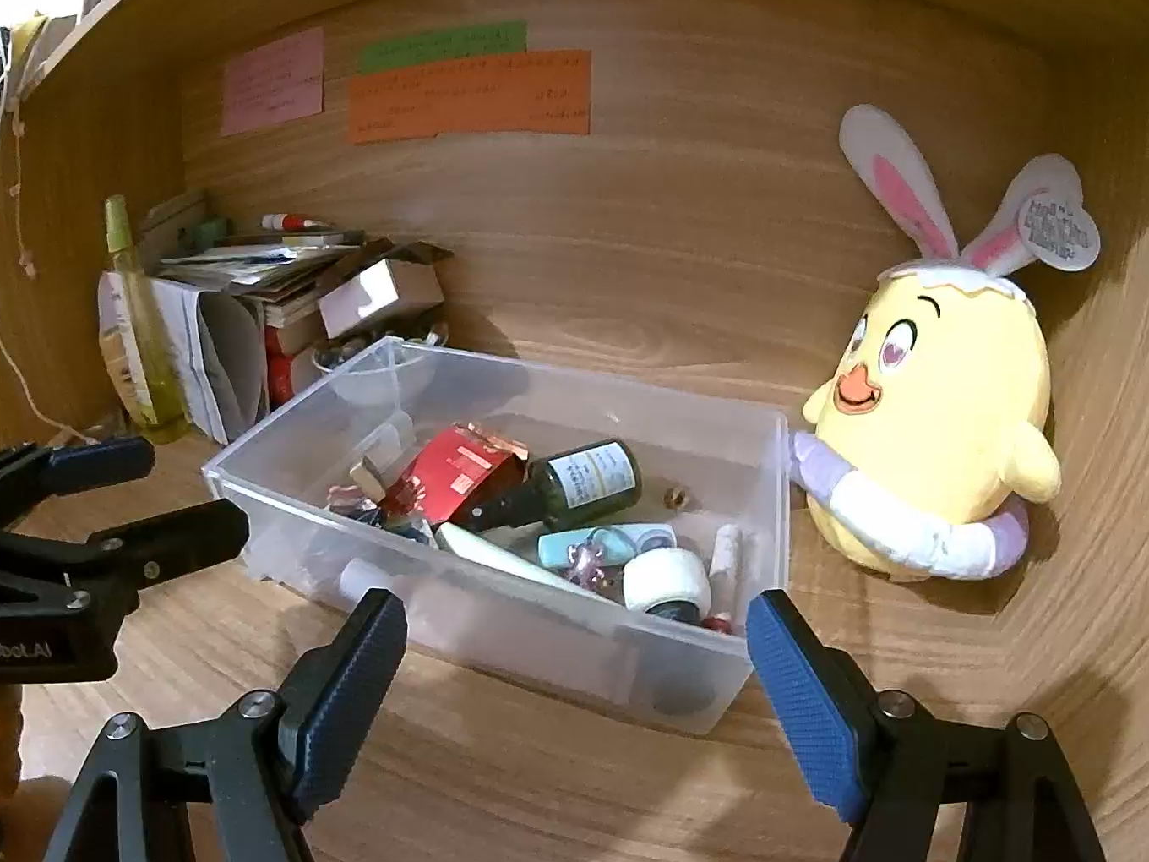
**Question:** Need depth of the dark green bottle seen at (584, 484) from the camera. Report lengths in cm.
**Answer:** 27.4 centimeters

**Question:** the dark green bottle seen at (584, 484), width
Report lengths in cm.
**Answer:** 3.9 centimeters

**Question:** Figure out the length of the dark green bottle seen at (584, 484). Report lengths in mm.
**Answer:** 100 millimeters

